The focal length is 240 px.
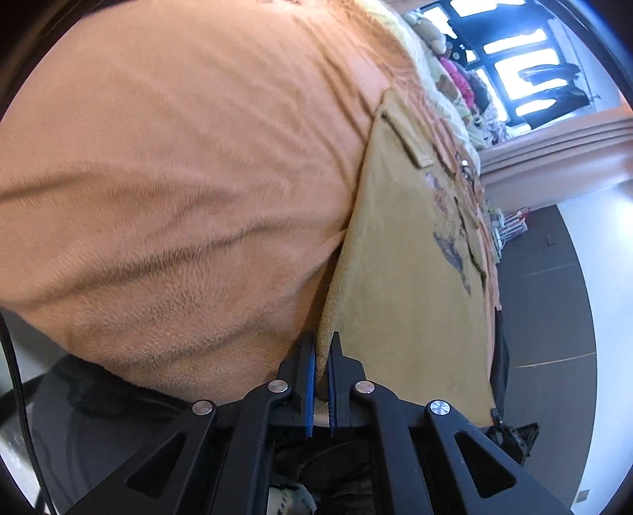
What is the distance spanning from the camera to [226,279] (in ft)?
0.348

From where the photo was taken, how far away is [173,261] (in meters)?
0.088

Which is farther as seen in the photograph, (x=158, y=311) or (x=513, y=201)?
(x=513, y=201)

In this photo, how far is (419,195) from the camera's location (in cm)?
30.3

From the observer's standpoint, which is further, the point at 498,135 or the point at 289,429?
the point at 498,135

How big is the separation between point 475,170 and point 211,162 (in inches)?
47.97

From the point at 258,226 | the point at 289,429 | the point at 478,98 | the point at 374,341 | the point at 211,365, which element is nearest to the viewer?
the point at 289,429

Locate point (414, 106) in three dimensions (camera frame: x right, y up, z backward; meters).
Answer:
(0.299, 0.513, -0.573)

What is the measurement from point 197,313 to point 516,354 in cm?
189.1

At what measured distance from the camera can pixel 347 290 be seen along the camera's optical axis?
15.2cm

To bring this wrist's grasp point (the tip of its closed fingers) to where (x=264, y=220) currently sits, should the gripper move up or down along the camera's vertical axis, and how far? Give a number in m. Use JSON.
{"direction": "up", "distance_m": 0.063}

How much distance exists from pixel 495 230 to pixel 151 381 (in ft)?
6.669

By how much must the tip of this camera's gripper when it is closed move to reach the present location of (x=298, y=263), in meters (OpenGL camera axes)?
(-0.010, 0.040, -0.007)

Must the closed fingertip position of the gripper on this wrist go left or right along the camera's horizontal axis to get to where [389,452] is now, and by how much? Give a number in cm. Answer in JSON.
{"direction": "right", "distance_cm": 1.8}

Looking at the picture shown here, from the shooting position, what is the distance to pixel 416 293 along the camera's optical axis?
22.4 centimetres

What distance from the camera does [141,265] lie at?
0.255 ft

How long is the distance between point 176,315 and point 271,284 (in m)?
0.051

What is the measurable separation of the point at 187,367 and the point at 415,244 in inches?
9.64

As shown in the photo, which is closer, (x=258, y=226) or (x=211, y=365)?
(x=211, y=365)

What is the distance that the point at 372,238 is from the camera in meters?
0.197

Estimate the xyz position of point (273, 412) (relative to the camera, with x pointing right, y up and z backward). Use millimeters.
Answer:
(-14, -44, -67)

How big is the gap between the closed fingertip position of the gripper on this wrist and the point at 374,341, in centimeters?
5.4

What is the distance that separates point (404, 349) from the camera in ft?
0.604

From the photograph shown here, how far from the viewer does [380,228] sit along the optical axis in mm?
214

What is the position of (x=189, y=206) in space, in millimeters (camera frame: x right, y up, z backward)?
(-58, 30, -97)

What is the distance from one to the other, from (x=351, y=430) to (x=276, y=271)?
3.41 inches

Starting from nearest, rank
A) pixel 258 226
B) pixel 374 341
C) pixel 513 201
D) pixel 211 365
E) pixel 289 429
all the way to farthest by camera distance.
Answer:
pixel 289 429
pixel 211 365
pixel 258 226
pixel 374 341
pixel 513 201
